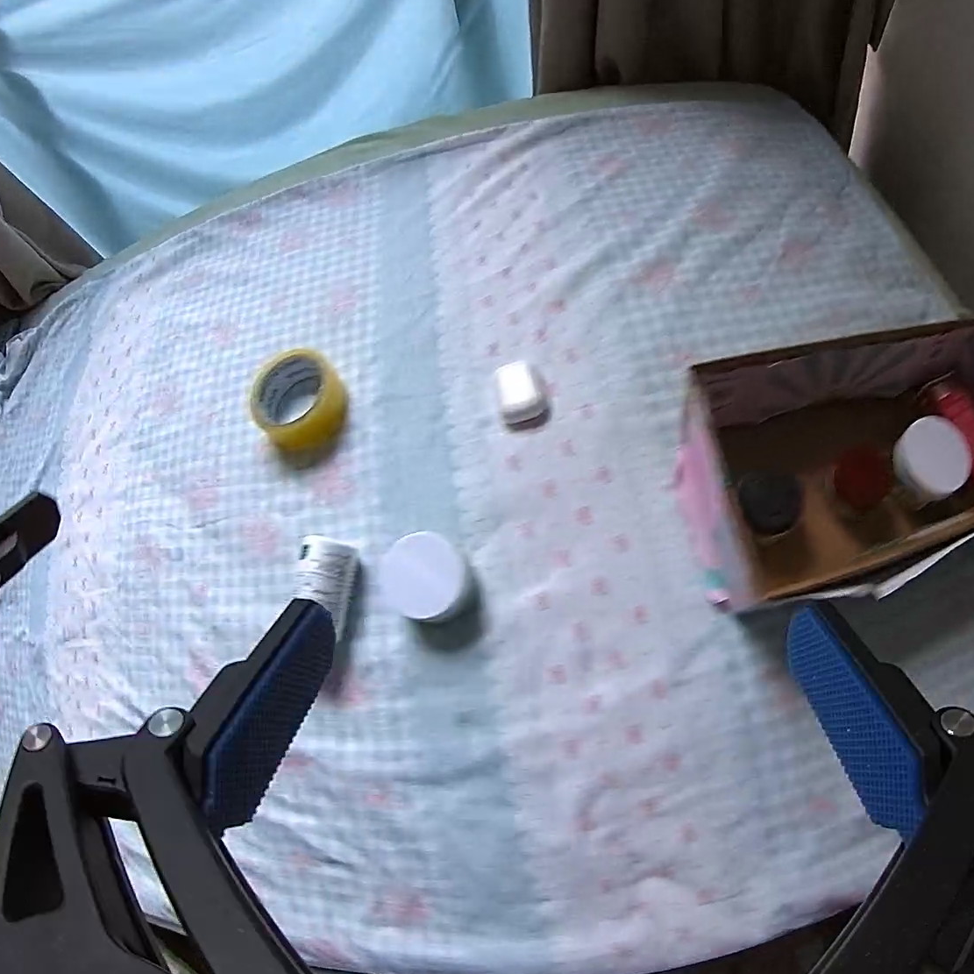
please estimate depth for the jar
In meters, please. Its depth is about 0.402 m.
How wide should I open the fingers to get around the jar, in meters? My estimate is 0.078 m.
